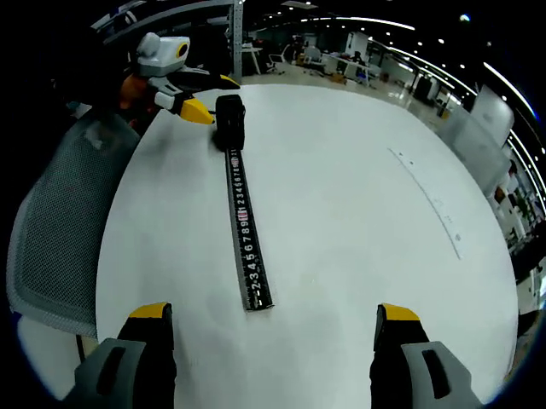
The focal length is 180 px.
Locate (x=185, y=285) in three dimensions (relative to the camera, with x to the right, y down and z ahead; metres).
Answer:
(-0.092, 0.070, 0.162)

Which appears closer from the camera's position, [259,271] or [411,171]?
[259,271]

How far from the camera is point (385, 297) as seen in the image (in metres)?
0.17

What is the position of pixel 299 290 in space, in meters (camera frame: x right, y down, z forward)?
(0.024, 0.074, 0.170)

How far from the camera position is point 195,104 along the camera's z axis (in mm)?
169

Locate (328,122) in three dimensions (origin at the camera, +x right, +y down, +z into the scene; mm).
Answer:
(127, -224, 369)

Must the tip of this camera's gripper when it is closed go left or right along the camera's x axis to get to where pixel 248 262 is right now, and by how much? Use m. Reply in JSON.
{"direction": "left", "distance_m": 0.029}

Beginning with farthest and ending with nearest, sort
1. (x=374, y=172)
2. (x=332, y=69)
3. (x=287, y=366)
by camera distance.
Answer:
(x=332, y=69) > (x=374, y=172) > (x=287, y=366)

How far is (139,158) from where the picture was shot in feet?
0.89

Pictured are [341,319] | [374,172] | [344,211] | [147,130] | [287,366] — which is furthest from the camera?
[147,130]

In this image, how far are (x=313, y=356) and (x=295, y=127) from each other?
0.38 metres

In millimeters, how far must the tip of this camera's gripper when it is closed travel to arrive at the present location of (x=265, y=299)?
29

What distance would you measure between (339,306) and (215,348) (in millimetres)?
131

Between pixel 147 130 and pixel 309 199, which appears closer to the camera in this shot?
pixel 309 199

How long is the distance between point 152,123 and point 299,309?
1.742 feet

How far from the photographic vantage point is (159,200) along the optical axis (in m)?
0.22

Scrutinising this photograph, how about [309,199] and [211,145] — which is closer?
[309,199]

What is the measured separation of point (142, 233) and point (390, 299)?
31.7 centimetres

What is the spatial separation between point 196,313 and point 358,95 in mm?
877

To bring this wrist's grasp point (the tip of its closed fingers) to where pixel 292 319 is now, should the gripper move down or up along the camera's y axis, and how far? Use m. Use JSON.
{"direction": "down", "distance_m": 0.036}

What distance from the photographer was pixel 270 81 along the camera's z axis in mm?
2434

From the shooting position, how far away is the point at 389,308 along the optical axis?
0.09m

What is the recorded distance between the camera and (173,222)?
7.88 inches

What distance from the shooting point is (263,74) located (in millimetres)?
2734

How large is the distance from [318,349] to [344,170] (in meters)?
0.26

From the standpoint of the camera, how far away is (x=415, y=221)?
23.1 cm

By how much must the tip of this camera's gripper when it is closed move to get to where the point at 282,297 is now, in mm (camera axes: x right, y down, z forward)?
(4, 17, 39)
